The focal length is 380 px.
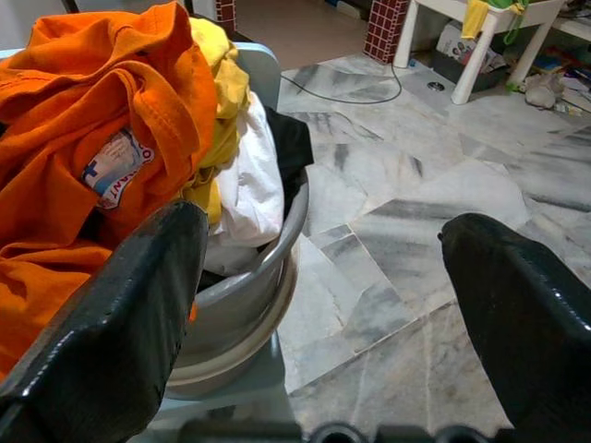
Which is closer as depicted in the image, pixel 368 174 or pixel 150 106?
pixel 150 106

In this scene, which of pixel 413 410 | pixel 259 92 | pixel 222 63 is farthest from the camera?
pixel 413 410

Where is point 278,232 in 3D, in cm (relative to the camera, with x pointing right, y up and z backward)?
(-1.6, -1.1, -34.0)

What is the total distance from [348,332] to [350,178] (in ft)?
1.84

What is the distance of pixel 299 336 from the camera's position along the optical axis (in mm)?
894

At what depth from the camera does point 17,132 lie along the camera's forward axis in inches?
8.90

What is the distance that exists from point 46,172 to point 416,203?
44.42 inches

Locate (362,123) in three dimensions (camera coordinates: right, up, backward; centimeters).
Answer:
(27.2, 40.0, -150.3)

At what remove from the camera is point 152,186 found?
0.771ft

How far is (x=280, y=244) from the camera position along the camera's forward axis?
0.34 meters

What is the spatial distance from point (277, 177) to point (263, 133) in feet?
0.18

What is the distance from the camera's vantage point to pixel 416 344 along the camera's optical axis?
2.947 ft

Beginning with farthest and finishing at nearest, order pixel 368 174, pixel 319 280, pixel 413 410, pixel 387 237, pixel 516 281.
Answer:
pixel 368 174, pixel 387 237, pixel 319 280, pixel 413 410, pixel 516 281

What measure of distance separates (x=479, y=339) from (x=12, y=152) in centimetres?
26.6

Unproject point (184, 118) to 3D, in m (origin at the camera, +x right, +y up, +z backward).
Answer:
(-0.065, 0.059, -0.212)

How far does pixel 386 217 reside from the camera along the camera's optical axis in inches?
45.82

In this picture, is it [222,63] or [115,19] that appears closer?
[115,19]

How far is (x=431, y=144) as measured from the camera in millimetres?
1432

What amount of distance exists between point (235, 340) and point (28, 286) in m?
0.23

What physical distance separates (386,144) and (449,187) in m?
0.29

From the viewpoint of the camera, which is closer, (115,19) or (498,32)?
(115,19)

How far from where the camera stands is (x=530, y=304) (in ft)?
0.22

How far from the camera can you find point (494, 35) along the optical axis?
1582mm
